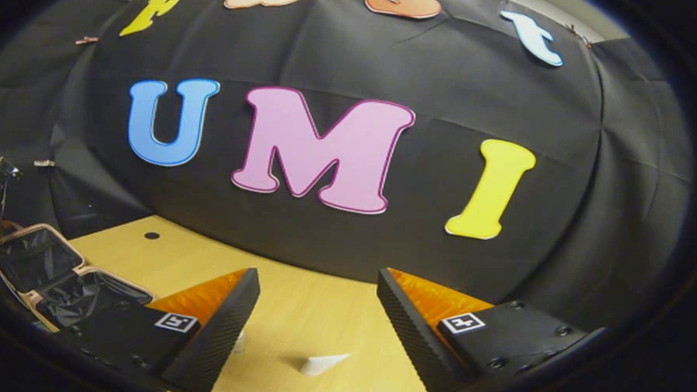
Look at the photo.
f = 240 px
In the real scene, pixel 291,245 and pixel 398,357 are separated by 44.5 cm, point to point.
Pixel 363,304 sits 57.4 cm from the camera.
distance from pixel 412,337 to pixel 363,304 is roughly 55.8 cm
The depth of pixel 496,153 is 47.1 cm.
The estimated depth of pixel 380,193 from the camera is 53.9 cm.
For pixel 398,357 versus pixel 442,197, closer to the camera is pixel 398,357.
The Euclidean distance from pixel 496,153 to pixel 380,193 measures 31.8 cm.
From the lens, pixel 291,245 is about 62.5 cm away.
